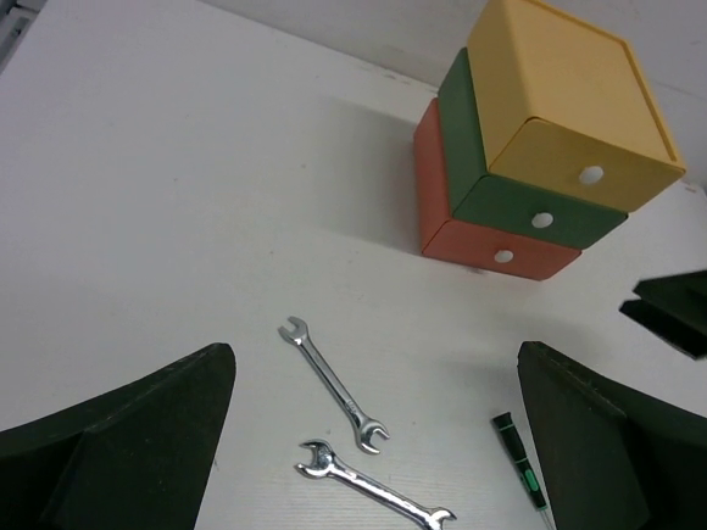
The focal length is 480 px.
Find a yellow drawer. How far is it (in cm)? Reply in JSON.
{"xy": [569, 115], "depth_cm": 41.1}
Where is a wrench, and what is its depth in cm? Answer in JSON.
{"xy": [326, 466], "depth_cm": 40.2}
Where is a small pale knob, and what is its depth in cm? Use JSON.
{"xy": [591, 176], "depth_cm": 44.8}
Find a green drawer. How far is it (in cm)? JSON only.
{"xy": [489, 200], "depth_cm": 47.7}
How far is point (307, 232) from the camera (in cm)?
51.5
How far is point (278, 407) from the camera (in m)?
0.414
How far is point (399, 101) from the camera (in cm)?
68.7
